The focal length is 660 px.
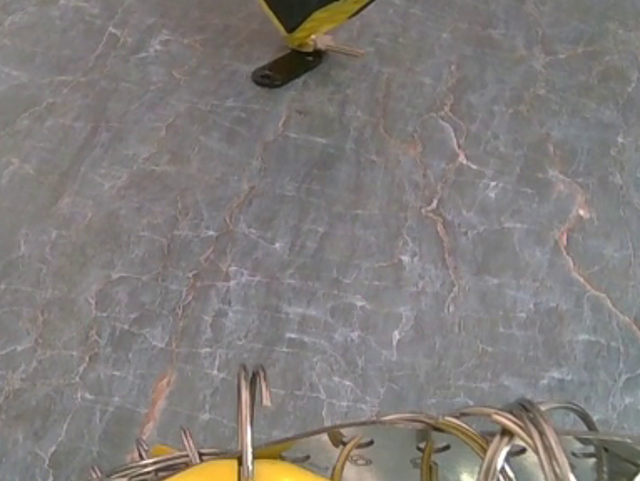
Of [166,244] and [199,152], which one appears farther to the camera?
[199,152]

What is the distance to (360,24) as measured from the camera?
1.431 ft

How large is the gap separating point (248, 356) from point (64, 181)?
0.423 ft

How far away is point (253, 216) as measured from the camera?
12.36 inches

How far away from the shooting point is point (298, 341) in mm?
274

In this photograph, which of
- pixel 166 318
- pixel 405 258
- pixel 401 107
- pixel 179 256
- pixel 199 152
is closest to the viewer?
pixel 166 318

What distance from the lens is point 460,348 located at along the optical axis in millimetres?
286

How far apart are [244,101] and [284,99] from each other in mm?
23

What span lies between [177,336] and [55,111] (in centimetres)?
15.5

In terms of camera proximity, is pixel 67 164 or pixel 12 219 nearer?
pixel 12 219

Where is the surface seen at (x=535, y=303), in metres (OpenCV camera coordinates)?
(0.096, 0.028, 0.309)

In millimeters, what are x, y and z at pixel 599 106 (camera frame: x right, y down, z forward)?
(166, -81, 418)

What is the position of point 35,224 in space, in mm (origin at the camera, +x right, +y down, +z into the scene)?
(-130, -7, 288)

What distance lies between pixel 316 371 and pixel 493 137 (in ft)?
0.61

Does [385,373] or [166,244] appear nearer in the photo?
[385,373]

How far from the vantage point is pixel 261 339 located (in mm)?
271

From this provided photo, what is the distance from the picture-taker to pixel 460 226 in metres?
0.33

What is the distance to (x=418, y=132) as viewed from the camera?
0.38 meters

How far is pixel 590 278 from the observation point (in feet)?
1.07

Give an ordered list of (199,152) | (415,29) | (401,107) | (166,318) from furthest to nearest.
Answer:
(415,29)
(401,107)
(199,152)
(166,318)

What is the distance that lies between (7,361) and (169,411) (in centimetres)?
6.7

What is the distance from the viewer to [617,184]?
1.222 ft

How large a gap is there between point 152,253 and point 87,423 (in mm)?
84
